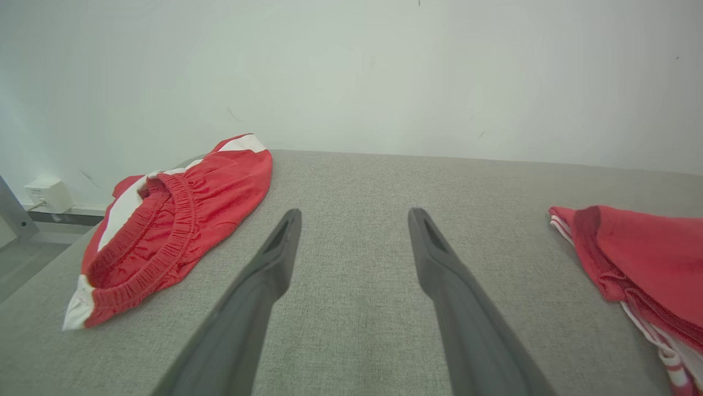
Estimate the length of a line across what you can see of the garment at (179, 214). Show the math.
True size ≈ 23.0 cm
Opposite edges: (81, 269), (271, 164)
Size in the image = √((271 - 81)² + (269 - 164)²) = 217 px
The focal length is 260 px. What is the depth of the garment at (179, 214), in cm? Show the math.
Distance from the camera = focal length · true size / size in the image = 260 · 23.0 / 217 = 27.6 cm
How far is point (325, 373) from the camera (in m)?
0.171
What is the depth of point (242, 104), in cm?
58.8
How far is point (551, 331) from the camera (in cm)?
19.1
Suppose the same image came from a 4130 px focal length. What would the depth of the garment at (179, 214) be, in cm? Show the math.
Distance from the camera = focal length · true size / size in the image = 4130 · 23.0 / 217 = 437.7 cm
